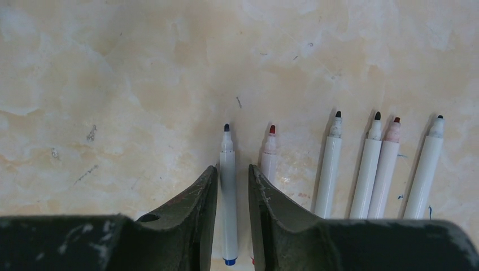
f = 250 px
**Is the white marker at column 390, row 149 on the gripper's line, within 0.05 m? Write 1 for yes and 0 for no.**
0

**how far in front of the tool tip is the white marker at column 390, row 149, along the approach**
About 1.0 cm along the axis.

